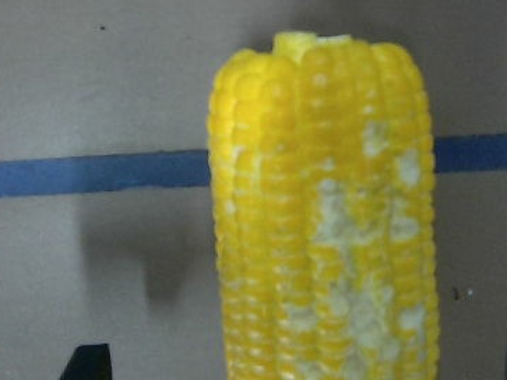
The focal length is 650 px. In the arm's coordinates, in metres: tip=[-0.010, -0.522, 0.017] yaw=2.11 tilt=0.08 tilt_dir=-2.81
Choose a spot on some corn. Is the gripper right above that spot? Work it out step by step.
Corn: pixel (320, 123)
Going straight down, the gripper lands at: (304, 357)
Offset right in the image ~ 0.003 m
Offset up in the image ~ 0.059 m
Image right, in the arm's axes = (cos(yaw), sin(yaw)) = (cos(2.11), sin(2.11)) = (-0.513, 0.858)
Image up, in the arm's axes = (-sin(yaw), cos(yaw)) = (-0.858, -0.513)
Move = offset right * image right + offset up * image up = 0.003 * (-0.513, 0.858) + 0.059 * (-0.858, -0.513) = (-0.052, -0.028) m
Target = tip + move = (-0.010, -0.522) + (-0.052, -0.028) = (-0.062, -0.550) m
Distance to move = sqrt((-0.052)**2 + (-0.028)**2) = 0.059 m
Lined up (within 0.02 m)? 0.059 >= 0.02, so no
